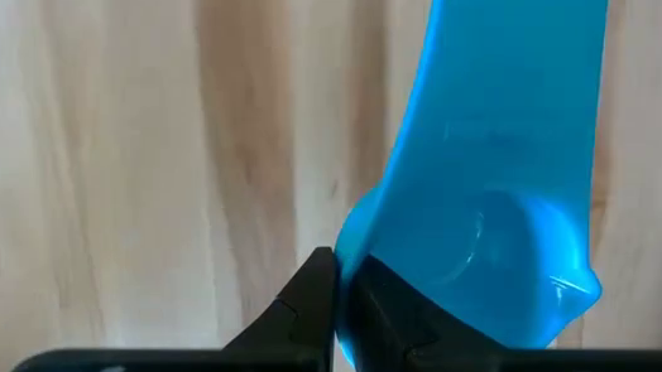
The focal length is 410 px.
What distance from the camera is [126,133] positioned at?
0.641 ft

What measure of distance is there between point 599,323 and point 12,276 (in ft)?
1.020

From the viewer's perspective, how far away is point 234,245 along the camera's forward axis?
0.206m

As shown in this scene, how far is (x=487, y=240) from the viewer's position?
5.03 inches

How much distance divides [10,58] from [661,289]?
13.33 inches

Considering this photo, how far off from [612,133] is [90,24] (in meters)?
0.248

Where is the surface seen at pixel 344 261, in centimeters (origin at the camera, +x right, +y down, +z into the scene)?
(0.3, 1.8, 9.5)

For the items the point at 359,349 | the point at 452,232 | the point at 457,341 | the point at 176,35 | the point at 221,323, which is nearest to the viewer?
the point at 457,341

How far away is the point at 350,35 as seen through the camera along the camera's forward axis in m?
0.188

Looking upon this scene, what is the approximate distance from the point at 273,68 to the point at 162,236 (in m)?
0.102

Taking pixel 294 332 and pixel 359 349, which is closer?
pixel 294 332

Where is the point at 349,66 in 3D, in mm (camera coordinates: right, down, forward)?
(8, -55, 190)

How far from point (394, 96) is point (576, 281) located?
0.106 m

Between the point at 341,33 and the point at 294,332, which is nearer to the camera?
the point at 294,332

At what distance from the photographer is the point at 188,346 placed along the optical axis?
0.217 metres

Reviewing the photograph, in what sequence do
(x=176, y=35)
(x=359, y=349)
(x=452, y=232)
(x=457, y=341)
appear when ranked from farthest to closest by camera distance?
(x=176, y=35) → (x=452, y=232) → (x=359, y=349) → (x=457, y=341)

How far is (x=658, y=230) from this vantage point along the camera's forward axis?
204mm

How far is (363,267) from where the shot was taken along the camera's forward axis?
9.1 centimetres

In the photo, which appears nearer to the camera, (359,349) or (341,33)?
(359,349)

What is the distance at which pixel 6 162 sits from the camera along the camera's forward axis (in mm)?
198

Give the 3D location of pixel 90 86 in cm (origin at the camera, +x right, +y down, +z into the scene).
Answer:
(-11.7, -4.8, 19.1)

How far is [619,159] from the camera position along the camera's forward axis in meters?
0.198
